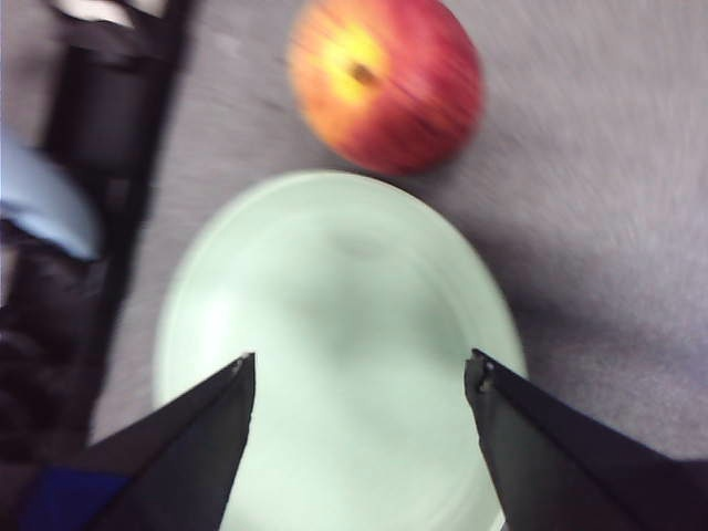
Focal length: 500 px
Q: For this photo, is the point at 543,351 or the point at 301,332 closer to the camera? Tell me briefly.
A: Closer: the point at 543,351
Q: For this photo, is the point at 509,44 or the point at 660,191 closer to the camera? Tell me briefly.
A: Closer: the point at 660,191
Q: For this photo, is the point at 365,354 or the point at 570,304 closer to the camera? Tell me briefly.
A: Closer: the point at 570,304
